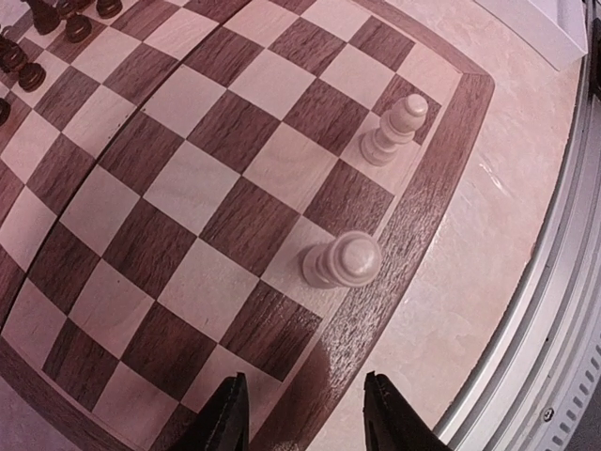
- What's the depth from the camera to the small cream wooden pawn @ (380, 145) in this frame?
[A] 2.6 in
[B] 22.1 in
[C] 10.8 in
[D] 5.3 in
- D
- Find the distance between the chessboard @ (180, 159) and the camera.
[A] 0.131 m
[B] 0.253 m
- A
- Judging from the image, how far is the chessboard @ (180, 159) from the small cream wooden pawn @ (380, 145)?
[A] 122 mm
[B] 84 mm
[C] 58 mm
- B
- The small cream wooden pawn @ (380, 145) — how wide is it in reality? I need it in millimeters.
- 14 mm.
